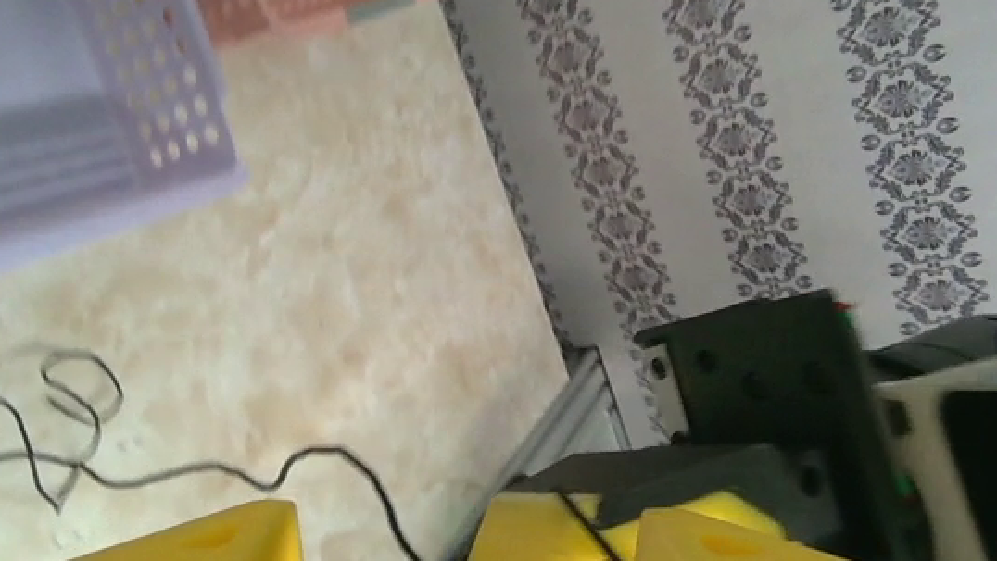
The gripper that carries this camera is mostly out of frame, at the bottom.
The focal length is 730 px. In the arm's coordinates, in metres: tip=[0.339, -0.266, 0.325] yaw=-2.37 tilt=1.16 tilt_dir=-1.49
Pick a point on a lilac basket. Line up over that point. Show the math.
Lilac basket: at (54, 119)
Where the gripper would land: left of the picture
Offset right in the picture ~ 0.062 m
Offset up in the picture ~ 0.191 m
Picture right, in the arm's axes = (cos(yaw), sin(yaw)) = (cos(-2.37), sin(-2.37)) = (-0.717, -0.697)
Picture up, in the arm's axes = (-sin(yaw), cos(yaw)) = (0.697, -0.717)
Move = offset right * picture right + offset up * picture up = 0.062 * (-0.717, -0.697) + 0.191 * (0.697, -0.717) = (0.089, -0.180) m
Target = tip + move = (0.339, -0.266) + (0.089, -0.180) = (0.428, -0.446) m
Length of the move = sqrt(0.089**2 + (-0.180)**2) = 0.201 m
Already lined up (within 0.02 m)? 0.201 >= 0.02, so no
